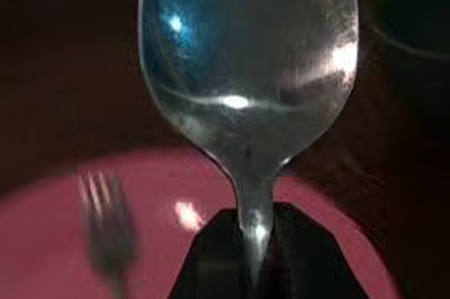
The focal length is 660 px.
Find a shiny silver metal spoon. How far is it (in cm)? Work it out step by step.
Position in the image: (248, 7)
Edges: (139, 49), (357, 49)
Apparent span = 357 − 139 = 218 px
Physical span ≈ 4.2 cm
Distance from the camera = focal length × physical span / apparent span = 660 × 4.2 / 218 = 12.7 cm
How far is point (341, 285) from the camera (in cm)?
8.1
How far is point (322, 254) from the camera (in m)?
0.087
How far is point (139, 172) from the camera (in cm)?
28.8
